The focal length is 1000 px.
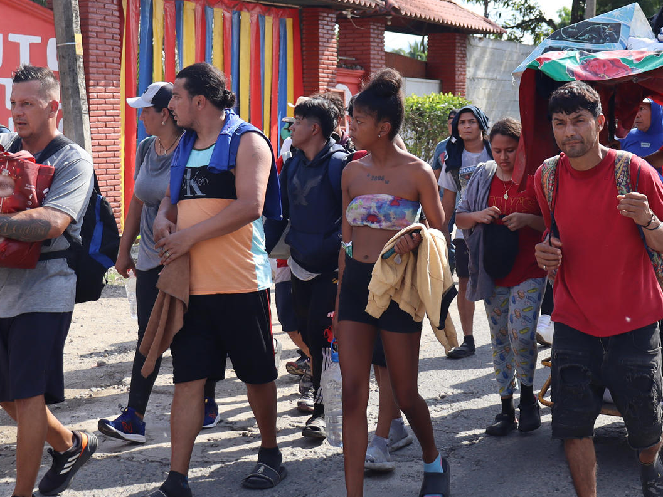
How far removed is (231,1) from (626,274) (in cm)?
1172

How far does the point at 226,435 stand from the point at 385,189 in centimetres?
201

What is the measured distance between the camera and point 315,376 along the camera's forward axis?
6013 millimetres

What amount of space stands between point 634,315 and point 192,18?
11.1 m

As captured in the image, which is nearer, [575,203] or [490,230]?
[575,203]

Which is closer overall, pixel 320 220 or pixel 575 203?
pixel 575 203

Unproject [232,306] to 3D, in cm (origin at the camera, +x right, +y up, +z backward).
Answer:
(-46, -27, -465)

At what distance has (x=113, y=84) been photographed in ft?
42.2

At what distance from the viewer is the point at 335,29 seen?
16729 mm

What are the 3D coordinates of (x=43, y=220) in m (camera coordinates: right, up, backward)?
(-1.18, 0.11, -4.09)

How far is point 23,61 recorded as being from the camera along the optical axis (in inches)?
507

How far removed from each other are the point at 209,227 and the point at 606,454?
256 centimetres

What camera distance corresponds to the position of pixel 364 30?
18393 millimetres

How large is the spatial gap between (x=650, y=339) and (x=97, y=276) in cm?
242

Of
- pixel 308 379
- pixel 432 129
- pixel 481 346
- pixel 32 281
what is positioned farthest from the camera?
pixel 432 129

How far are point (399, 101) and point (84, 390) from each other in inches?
130

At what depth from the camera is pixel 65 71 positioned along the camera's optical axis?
10543 mm

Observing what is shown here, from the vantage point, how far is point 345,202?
475cm

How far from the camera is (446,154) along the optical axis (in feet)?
25.7

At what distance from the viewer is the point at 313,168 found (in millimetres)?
5781

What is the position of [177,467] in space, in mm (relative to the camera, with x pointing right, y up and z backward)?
(-703, -1001, -4584)

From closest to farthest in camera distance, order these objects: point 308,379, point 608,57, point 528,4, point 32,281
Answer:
point 32,281
point 608,57
point 308,379
point 528,4

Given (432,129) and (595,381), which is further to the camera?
(432,129)
